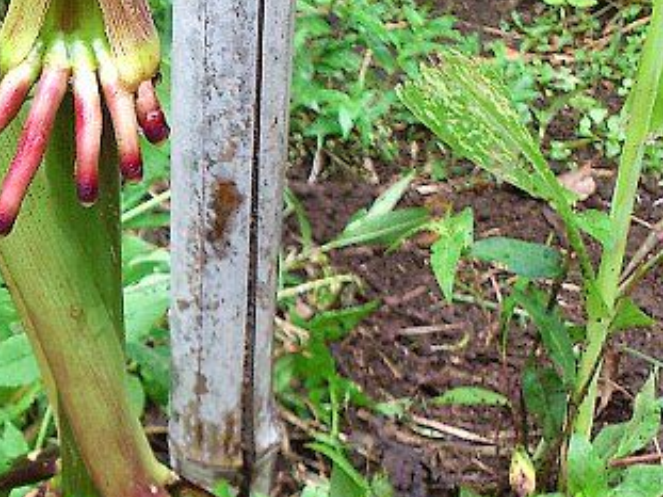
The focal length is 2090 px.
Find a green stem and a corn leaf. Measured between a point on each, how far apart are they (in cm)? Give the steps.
Green stem: at (627, 184), depth ≈ 72.0 cm
Corn leaf: at (482, 126), depth ≈ 69.9 cm
Gap across the image ≈ 5.6 cm
Depth gap = 72.0 − 69.9 = 2.1 cm
Straight-line distance = √(gap across the image² + depth gap²) = √(5.6² + 2.1²) = 6.0 cm
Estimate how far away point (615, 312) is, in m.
0.736
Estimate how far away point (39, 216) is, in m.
0.559
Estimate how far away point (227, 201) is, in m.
0.693
